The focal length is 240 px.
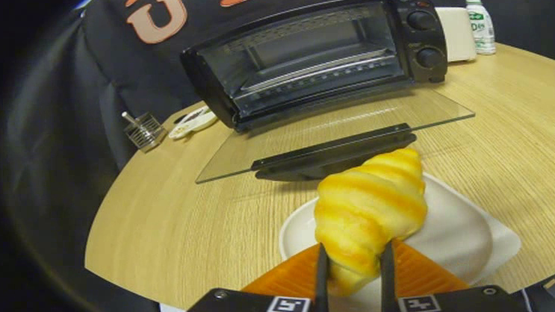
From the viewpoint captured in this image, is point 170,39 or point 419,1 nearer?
point 419,1

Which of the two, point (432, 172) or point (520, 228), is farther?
point (432, 172)

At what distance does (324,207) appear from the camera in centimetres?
14.1

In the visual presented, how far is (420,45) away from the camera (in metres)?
0.256

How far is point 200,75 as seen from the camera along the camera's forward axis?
1.131ft

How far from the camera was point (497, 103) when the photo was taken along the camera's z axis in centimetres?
21.7

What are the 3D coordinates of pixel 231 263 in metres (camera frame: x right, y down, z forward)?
(-0.052, 0.116, 0.214)

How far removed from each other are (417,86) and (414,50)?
83mm

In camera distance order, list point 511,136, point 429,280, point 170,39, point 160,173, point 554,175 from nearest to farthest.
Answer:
point 429,280
point 554,175
point 511,136
point 160,173
point 170,39

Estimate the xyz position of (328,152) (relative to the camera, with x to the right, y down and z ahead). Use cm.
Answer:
(4.5, -0.3, 21.3)

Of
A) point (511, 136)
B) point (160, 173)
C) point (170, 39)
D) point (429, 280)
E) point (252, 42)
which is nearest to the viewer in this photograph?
point (429, 280)

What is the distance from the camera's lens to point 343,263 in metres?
0.116

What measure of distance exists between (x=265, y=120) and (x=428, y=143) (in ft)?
0.865

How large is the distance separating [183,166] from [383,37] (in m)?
0.433

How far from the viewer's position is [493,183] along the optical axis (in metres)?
0.144

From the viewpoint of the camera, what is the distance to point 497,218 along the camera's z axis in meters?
0.121

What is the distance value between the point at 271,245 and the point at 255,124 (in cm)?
26.1

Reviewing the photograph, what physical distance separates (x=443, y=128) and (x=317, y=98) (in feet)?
0.625

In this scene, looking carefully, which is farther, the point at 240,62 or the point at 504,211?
the point at 240,62

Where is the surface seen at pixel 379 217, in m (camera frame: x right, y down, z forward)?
(0.055, 0.040, 0.123)

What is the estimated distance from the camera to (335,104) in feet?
1.212

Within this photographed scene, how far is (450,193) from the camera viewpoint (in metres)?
0.149

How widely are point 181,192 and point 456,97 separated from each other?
45.1cm
